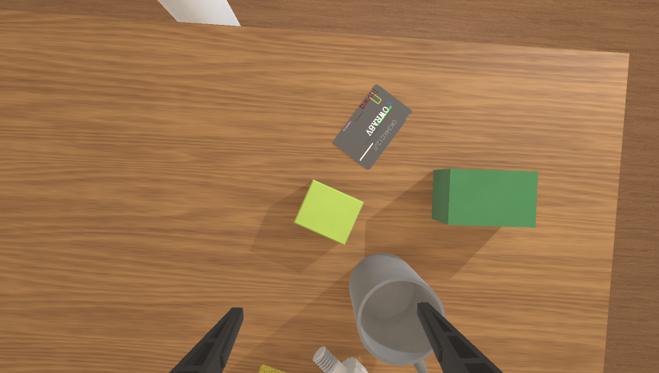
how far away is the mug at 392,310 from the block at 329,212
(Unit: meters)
0.141 m.
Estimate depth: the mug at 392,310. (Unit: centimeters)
39.8 cm.
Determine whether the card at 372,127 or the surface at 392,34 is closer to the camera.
The card at 372,127.
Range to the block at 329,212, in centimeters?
36.7 cm.
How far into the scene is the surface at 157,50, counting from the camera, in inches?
15.4 in.
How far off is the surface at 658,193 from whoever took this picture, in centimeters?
133.9 cm.
